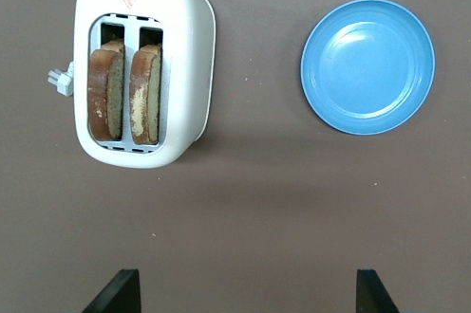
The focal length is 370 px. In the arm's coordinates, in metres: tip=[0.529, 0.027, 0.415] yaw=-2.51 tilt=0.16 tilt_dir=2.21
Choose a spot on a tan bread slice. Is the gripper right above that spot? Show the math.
Tan bread slice: at (148, 60)
Where the gripper would land: (265, 110)
Offset right in the image ≈ -0.111 m
Offset up in the image ≈ 0.087 m
Image right, in the arm's axes = (cos(yaw), sin(yaw)) = (cos(-2.51), sin(-2.51)) = (-0.807, -0.590)
Image up, in the arm's axes = (-sin(yaw), cos(yaw)) = (0.590, -0.807)
Move = offset right × image right + offset up × image up = -0.111 × (-0.807, -0.590) + 0.087 × (0.590, -0.807) = (0.141, -0.005) m
Goal = tip + move = (0.529, 0.027) + (0.141, -0.005) = (0.670, 0.022) m
Distance to move = √(0.141² + (-0.005)²) = 0.141 m
Lined up (within 0.02 m)? 0.141 ≥ 0.02, so no
